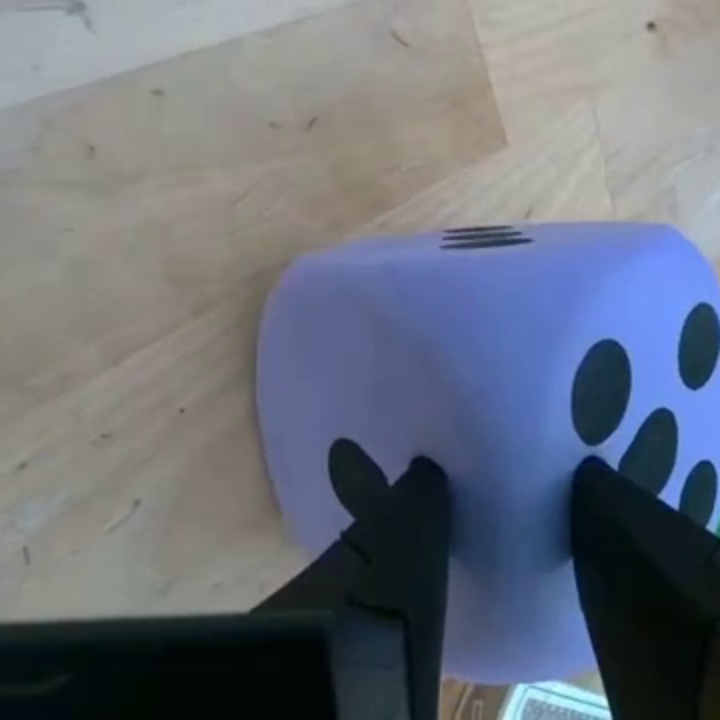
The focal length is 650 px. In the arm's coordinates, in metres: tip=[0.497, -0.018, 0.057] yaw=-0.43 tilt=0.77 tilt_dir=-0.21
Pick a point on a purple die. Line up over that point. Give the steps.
Purple die: pixel (507, 349)
Where the gripper would land: (330, 416)
Offset right in the image ≈ -0.009 m (measured in the arm's xy plane; from this camera angle, the point appears right of the landing spot)
Offset up in the image ≈ 0.024 m
Image right, in the arm's axes = (cos(yaw), sin(yaw)) = (cos(-0.43), sin(-0.43)) = (0.909, -0.417)
Image up, in the arm's axes = (-sin(yaw), cos(yaw)) = (0.417, 0.909)
Move = offset right × image right + offset up × image up = -0.009 × (0.909, -0.417) + 0.024 × (0.417, 0.909) = (0.002, 0.026) m
Goal = tip + move = (0.497, -0.018) + (0.002, 0.026) = (0.499, 0.008) m
Distance to move = √(0.002² + 0.026²) = 0.026 m
Already lined up (within 0.02 m)? 0.026 ≥ 0.02, so no
